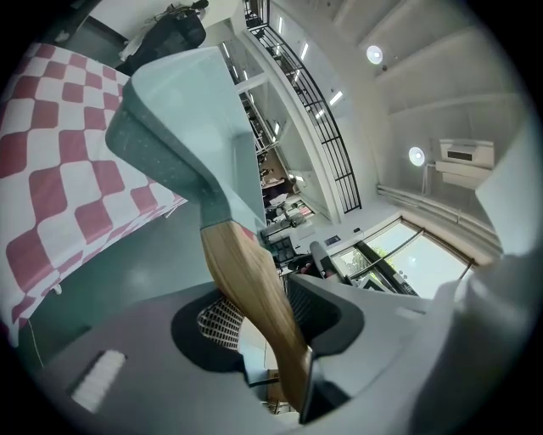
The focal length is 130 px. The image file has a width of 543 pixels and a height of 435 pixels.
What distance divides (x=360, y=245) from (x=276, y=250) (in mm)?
2658

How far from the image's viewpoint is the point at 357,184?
410.5 cm

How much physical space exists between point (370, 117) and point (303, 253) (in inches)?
211.57

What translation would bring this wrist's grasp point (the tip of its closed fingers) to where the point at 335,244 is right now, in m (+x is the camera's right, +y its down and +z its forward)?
(1.958, 0.805, 3.386)

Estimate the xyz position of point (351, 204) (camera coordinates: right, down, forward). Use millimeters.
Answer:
(3073, -412, 4278)

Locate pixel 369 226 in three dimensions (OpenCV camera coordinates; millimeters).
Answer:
(3071, 339, 3325)

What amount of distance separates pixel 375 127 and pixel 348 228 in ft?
12.667

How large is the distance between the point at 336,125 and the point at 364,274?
442.1 cm

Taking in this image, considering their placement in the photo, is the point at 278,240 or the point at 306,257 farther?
the point at 278,240

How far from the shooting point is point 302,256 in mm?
3315

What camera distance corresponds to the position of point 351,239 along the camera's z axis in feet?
10.971

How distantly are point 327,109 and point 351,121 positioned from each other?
1.034m

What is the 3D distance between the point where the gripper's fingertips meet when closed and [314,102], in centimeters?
488.1

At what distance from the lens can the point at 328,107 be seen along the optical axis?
122.39 inches

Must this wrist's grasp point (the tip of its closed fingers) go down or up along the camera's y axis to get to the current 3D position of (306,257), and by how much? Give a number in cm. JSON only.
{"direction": "down", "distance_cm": 107.6}

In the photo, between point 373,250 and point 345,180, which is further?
point 345,180

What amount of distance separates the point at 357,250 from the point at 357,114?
4604 millimetres

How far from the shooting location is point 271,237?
4410mm

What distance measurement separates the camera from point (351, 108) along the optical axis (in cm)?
317.8

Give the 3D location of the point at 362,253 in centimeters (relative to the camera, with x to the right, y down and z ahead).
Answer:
(265.1, 108.7, 307.8)

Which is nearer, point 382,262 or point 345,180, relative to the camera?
point 382,262

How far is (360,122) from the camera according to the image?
3.329 meters

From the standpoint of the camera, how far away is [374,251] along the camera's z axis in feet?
9.402

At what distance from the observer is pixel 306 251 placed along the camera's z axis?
3.877 m
